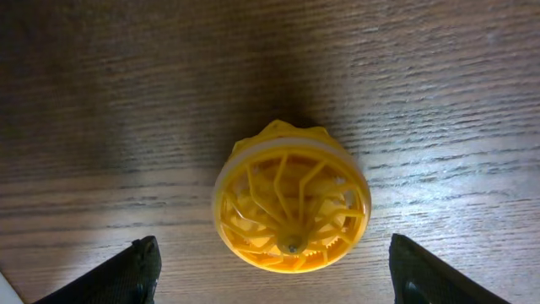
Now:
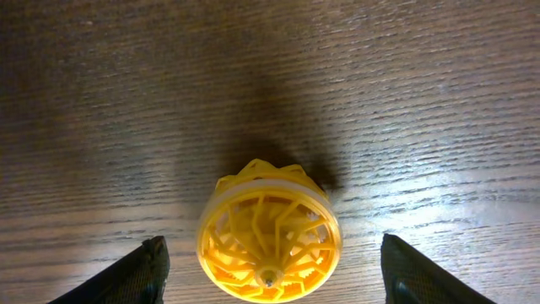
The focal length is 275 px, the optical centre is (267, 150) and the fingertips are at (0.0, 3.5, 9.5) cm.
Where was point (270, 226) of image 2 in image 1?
[293, 188]
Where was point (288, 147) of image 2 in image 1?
[313, 107]
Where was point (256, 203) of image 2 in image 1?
[278, 164]
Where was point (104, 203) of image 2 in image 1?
[115, 168]
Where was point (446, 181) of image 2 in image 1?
[486, 147]
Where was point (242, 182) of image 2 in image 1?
[263, 141]
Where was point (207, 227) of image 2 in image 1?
[224, 190]
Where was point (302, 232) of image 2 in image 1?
[328, 196]
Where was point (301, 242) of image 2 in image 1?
[327, 208]
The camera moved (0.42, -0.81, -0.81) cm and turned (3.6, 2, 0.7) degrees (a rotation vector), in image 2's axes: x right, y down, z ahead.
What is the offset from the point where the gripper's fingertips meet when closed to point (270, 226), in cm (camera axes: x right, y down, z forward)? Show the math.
Match in image 1: (293, 188)
Lens distortion: small
Corrected for the turn = (293, 188) rotated by (-3.6, -2, -0.7) degrees = (284, 205)
Shift in y = 205 - 226 = -21 px
Pixels from centre = 205 - 150 = 55 px
Depth = (focal length · move down - pixels from centre · move ahead) / shift = (275 · (-0.81) - 55 · (-0.81)) / (-21) = (-222.75 - (-44.55)) / (-21) = -178.2 / (-21) = 8.5 cm
Right of the camera = (x - centre x) · depth / focal length = (270 - 267) · 8.5 / 275 = 0.1 cm
Down from the camera = (y - centre y) · depth / focal length = (226 - 150) · 8.5 / 275 = 2.3 cm
From the fingertips = (right, down, depth) - fingertips = (0.1, 2.3, 8.5) - (0.0, 3.5, 9.5) = (0.1, -1.2, -1.0) cm
Between the fingers? maybe
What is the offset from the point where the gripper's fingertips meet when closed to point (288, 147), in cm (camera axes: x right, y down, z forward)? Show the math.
Match in image 1: (313, 107)
Lens distortion: small
Corrected for the turn = (313, 107) rotated by (-3.6, -2, -0.7) degrees = (302, 124)
Shift in y = 124 - 147 = -23 px
Pixels from centre = 124 - 150 = -26 px
Depth = (focal length · move down - pixels from centre · move ahead) / shift = (275 · (-0.81) - (-26) · (-0.81)) / (-23) = (-222.75 - 21.06) / (-23) = -243.81 / (-23) = 10.6 cm
Right of the camera = (x - centre x) · depth / focal length = (288 - 267) · 10.6 / 275 = 0.8 cm
Down from the camera = (y - centre y) · depth / focal length = (147 - 150) · 10.6 / 275 = -0.1 cm
From the fingertips = (right, down, depth) - fingertips = (0.8, -0.1, 10.6) - (0.0, 3.5, 9.5) = (0.8, -3.6, 1.1) cm
Between the fingers? no
